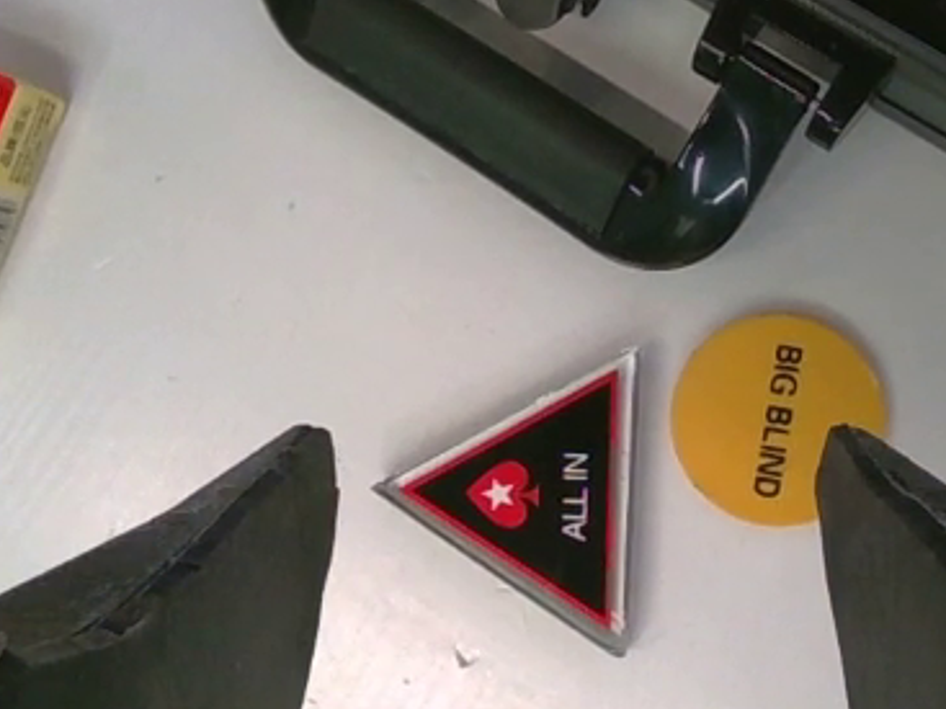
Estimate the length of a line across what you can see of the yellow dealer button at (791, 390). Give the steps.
Physical span ≈ 4.7 cm
Edge pixels: (707, 493), (838, 334)
Span in pixels = √((838 - 707)² + (493 - 334)²) = 206 px
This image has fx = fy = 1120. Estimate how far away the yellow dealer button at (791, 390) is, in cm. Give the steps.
Distance from the camera = focal length × physical span / span in pixels = 1120 × 4.7 / 206 = 25.6 cm
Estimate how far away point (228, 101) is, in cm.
28.5
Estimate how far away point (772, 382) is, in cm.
25.3
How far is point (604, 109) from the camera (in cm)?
26.7
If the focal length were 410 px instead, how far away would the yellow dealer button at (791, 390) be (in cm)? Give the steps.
Distance from the camera = focal length × physical span / span in pixels = 410 × 4.7 / 206 = 9.4 cm
